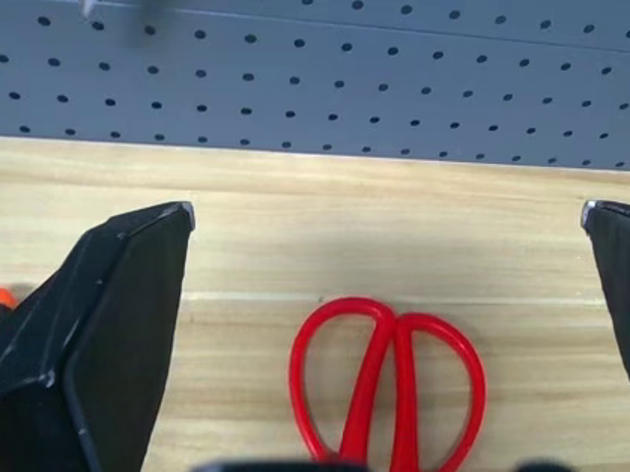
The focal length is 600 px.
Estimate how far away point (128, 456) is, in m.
0.07
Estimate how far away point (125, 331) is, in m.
0.07
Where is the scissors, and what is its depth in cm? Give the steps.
Location: (394, 329)
Edge pixels: (292, 352), (478, 431)
Apparent size = √((478 - 292)² + (431 - 352)²) = 202 px
Physical size ≈ 8.5 cm
Depth = focal length × physical size / apparent size = 600 × 8.5 / 202 = 25.2 cm
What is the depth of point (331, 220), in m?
0.32
